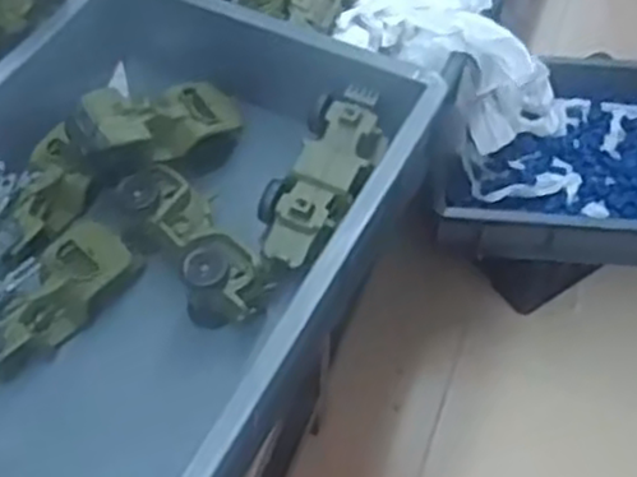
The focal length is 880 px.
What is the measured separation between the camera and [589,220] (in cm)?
150.1

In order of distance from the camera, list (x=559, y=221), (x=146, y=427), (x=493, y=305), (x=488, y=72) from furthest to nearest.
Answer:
(x=493, y=305) > (x=559, y=221) > (x=488, y=72) > (x=146, y=427)

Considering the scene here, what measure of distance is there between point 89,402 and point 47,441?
2.04 inches

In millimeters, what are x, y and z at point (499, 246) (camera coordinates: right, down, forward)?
(311, 14, 1520)

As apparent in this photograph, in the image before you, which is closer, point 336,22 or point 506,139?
point 336,22

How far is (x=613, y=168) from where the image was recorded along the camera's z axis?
162.2 centimetres

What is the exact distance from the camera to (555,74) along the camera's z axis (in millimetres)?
1736

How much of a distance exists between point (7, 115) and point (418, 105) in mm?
433

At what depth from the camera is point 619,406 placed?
171.8cm

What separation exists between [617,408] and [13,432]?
1.270 metres

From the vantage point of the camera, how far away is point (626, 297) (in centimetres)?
168.4

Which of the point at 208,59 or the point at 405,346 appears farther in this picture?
the point at 405,346

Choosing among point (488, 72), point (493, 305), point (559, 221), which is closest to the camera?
point (488, 72)

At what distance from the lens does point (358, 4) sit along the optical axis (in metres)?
1.008

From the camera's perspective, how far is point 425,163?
156.3 centimetres

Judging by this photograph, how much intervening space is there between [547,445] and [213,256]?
112.7 centimetres

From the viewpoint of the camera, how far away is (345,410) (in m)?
1.555

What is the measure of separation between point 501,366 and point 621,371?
230 millimetres

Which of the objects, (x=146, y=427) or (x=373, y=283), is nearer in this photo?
(x=146, y=427)

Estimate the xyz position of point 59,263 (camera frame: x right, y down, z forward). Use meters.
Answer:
(-0.246, 0.024, 0.826)

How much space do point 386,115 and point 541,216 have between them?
70.6 centimetres

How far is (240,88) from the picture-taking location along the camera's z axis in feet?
3.293

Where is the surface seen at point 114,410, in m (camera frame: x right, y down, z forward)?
(-0.194, 0.163, 0.828)
